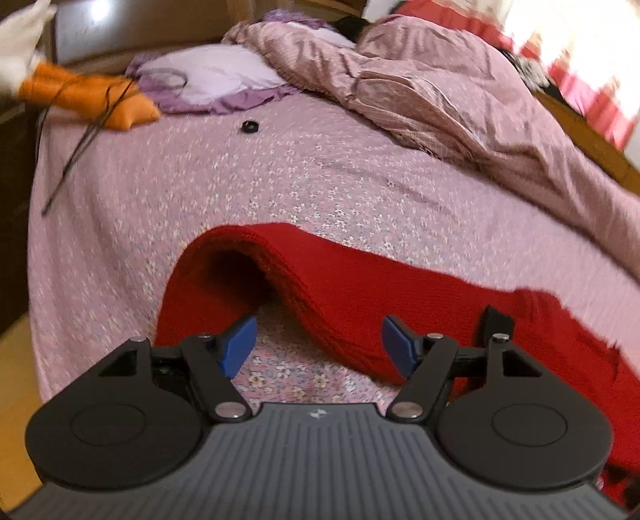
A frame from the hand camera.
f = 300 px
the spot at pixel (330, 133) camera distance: 0.538 m
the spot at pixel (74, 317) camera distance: 0.204 m
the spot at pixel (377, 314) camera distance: 0.237 m
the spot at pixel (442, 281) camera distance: 0.286 m
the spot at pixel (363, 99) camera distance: 0.619 m
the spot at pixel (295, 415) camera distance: 0.059 m
